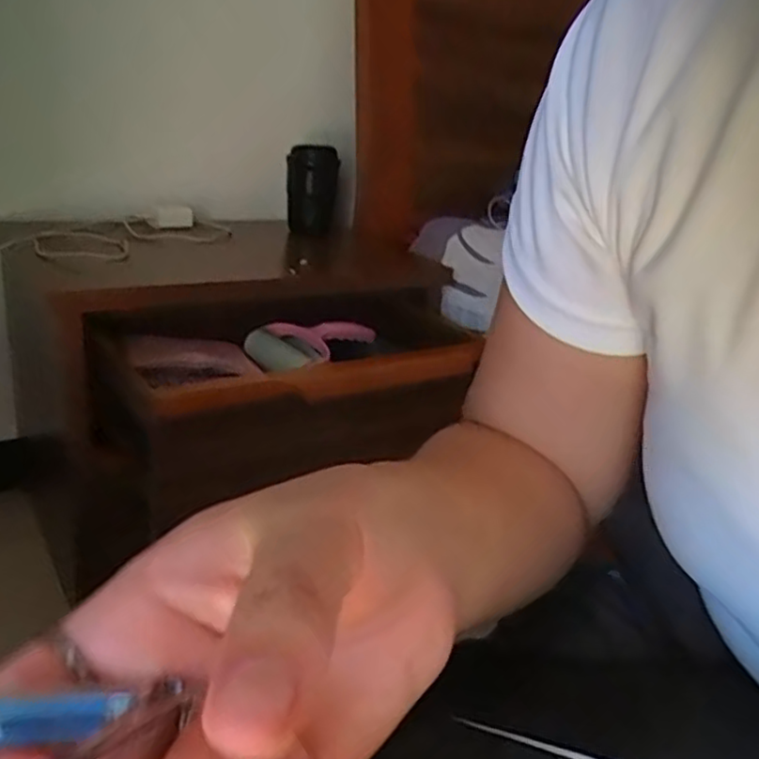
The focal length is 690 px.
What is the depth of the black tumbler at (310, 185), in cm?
113.4
